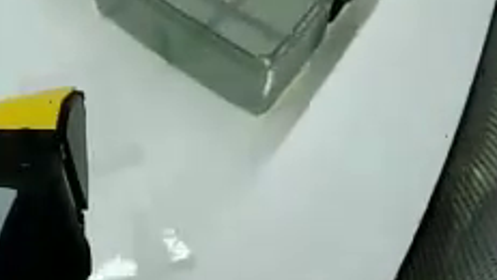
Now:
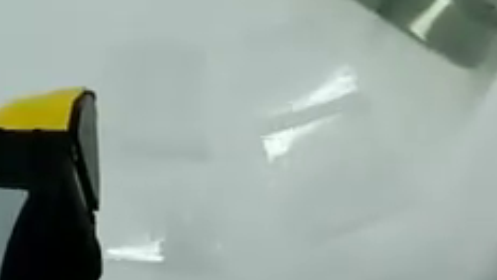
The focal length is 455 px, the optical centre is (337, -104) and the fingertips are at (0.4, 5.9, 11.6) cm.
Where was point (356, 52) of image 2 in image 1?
[134, 100]
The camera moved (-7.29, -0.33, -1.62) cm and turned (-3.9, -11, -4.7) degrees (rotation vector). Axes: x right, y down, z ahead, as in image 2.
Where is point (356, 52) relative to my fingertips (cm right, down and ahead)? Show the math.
In image 1: (134, 100)
Lens distortion: too large to triangulate
Depth ≈ 22.0 cm
Right of the camera ≈ 1.0 cm
Down from the camera ≈ 7.9 cm
From the fingertips = (right, down, depth) − fingertips = (1.0, 7.9, 22.0) − (0.4, 5.9, 11.6) = (0.6, 2.0, 10.4) cm
If I closed now, would that point be between the fingertips? no
